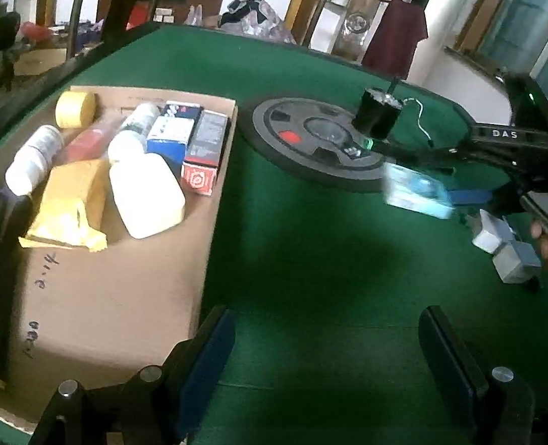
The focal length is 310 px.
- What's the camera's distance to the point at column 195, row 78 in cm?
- 40.7 cm
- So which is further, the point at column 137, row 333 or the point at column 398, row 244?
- the point at column 398, row 244
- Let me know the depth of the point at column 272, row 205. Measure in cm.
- 25.5 cm
